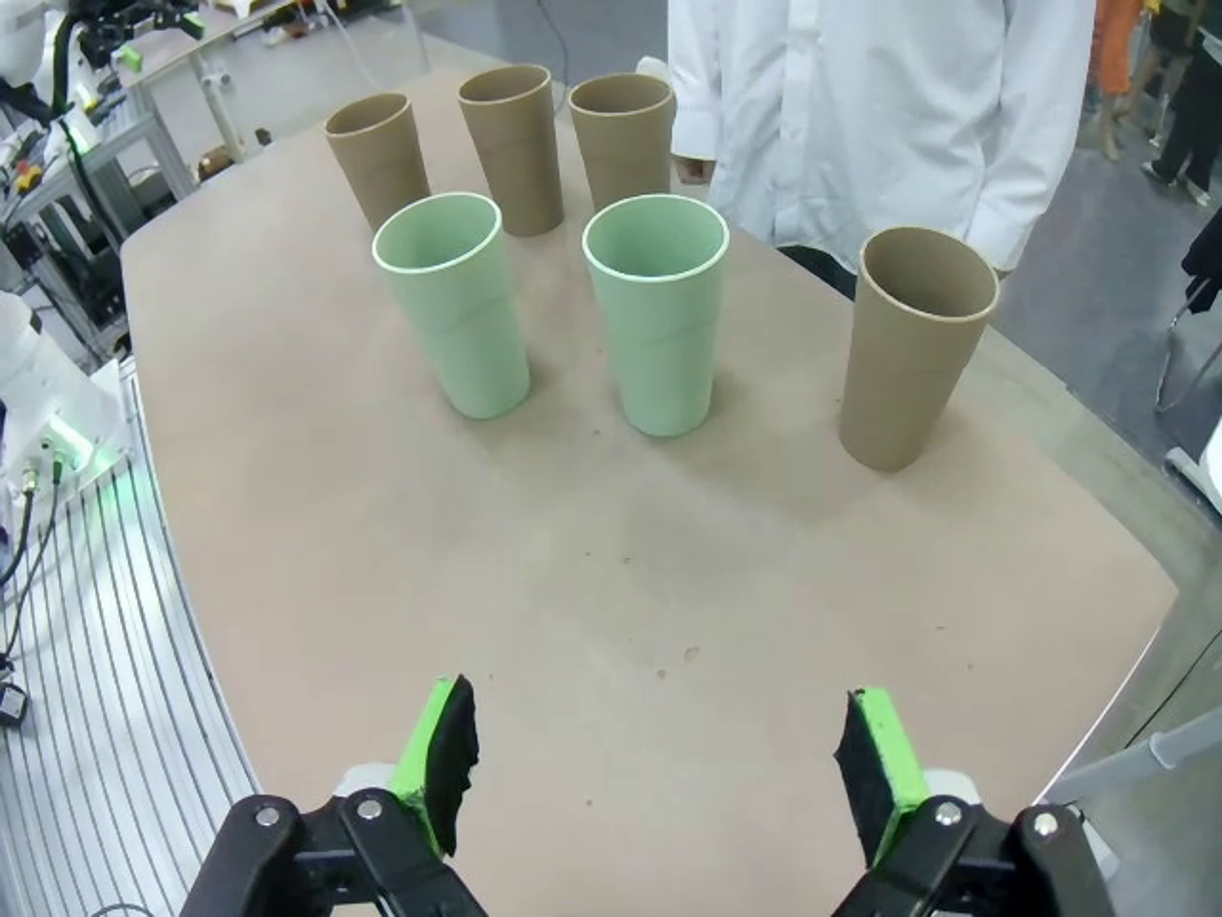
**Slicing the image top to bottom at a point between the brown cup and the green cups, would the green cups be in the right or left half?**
Left.

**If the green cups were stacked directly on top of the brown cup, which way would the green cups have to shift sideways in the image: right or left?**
Right.

